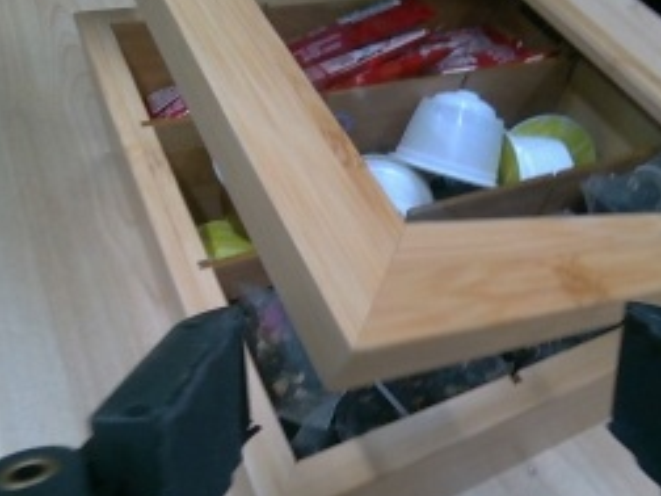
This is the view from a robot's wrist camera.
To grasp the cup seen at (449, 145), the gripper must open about 39 millimetres.
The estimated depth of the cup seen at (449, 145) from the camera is 234 millimetres.
